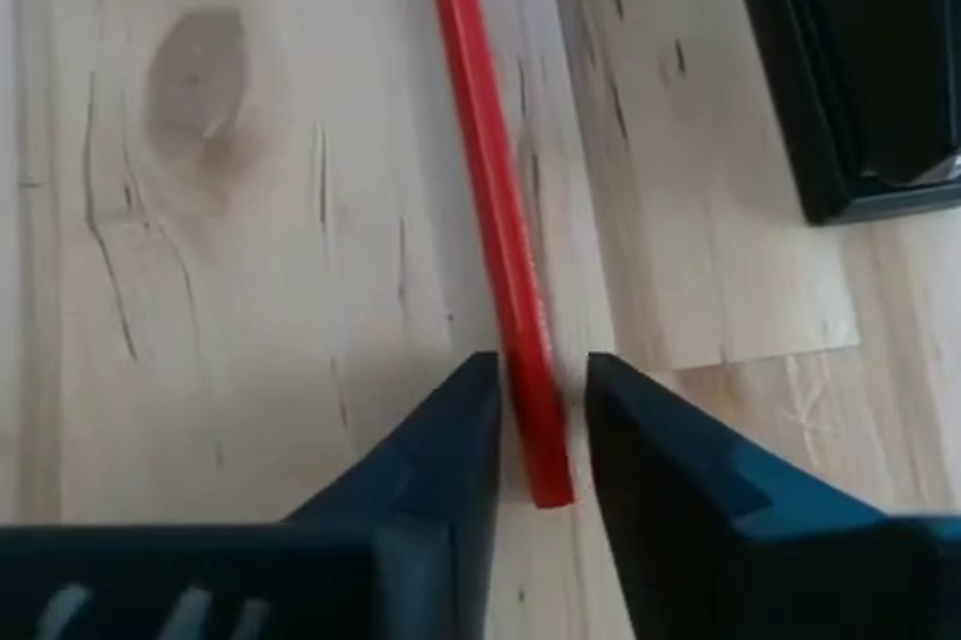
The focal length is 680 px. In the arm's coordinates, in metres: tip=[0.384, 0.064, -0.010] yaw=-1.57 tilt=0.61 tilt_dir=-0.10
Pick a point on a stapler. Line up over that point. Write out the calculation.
Stapler: at (901, 42)
Where the gripper would land: (549, 378)
Gap right in the picture ≈ 0.049 m
Gap up in the picture ≈ 0.047 m
Picture right, in the arm's axes = (cos(yaw), sin(yaw)) = (cos(-1.57), sin(-1.57)) = (0.001, -1.000)
Picture up, in the arm's axes = (-sin(yaw), cos(yaw)) = (1.000, 0.001)
Move = gap right * picture right + gap up * picture up = 0.049 * (0.001, -1.000) + 0.047 * (1.000, 0.001) = (0.047, -0.049) m
Target = tip + move = (0.384, 0.064) + (0.047, -0.049) = (0.431, 0.015) m
Distance to move = sqrt(0.047^2 + (-0.049)^2) = 0.068 m
Lined up to begin with (within 0.02 m)? 0.068 >= 0.02, so no
